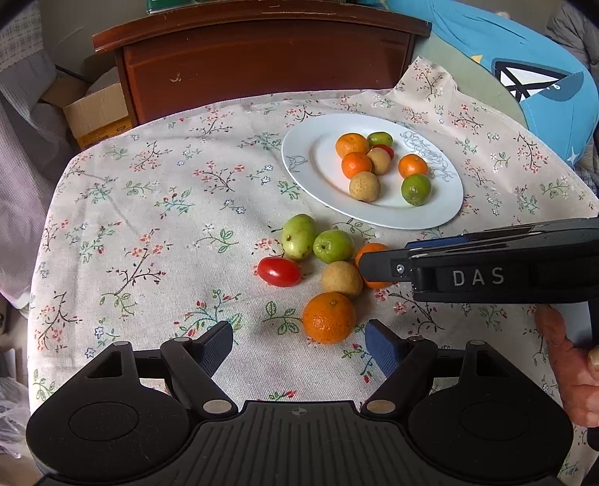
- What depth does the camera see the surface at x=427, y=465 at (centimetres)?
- 3.9 centimetres
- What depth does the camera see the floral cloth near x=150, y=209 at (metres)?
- 0.237 metres
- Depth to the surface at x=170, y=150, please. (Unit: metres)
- 0.290 metres
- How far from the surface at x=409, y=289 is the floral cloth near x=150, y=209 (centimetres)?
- 24.0 centimetres
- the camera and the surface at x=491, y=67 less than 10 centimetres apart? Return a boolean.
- false
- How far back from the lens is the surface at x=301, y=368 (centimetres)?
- 16.5 centimetres
